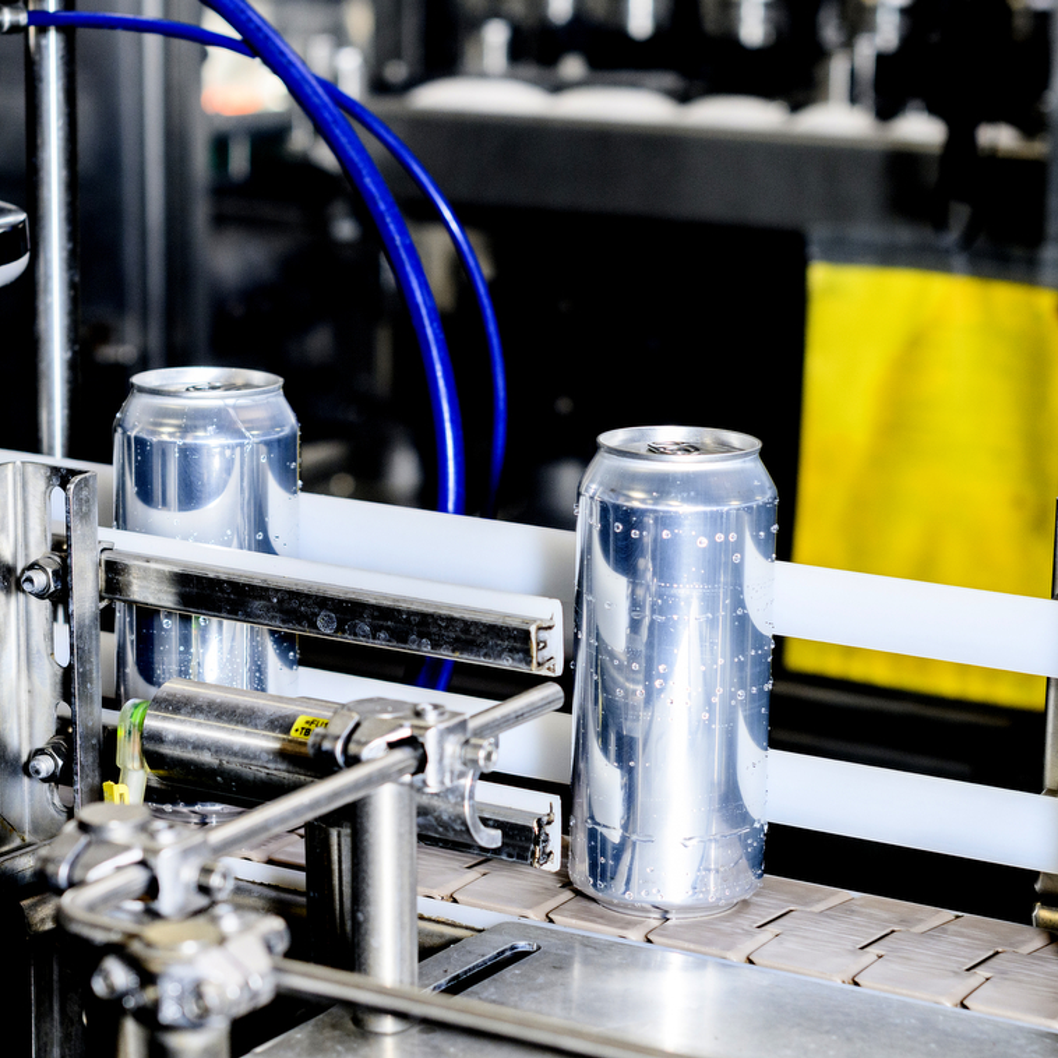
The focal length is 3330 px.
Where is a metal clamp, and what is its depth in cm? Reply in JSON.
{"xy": [32, 645], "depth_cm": 108.9}
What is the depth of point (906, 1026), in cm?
99.0
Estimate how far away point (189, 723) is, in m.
1.037
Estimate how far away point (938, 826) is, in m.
1.068
